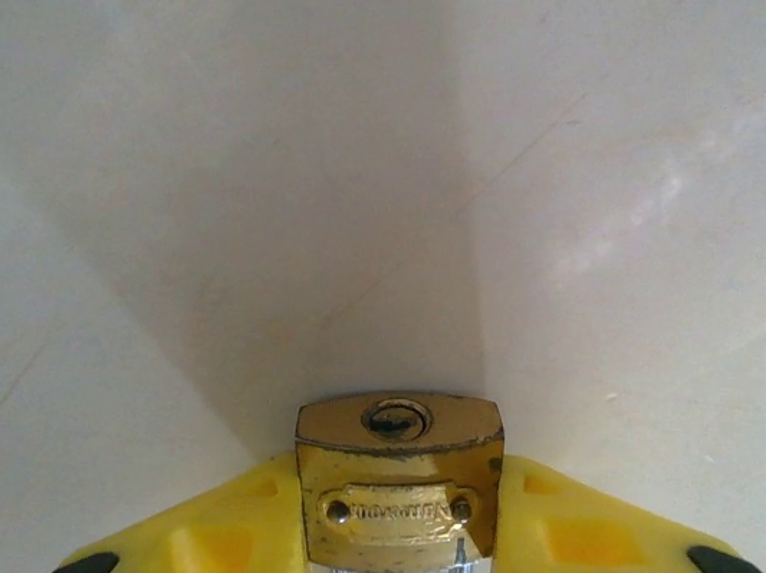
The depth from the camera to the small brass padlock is 3.0 inches.
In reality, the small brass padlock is 1.1 inches wide.
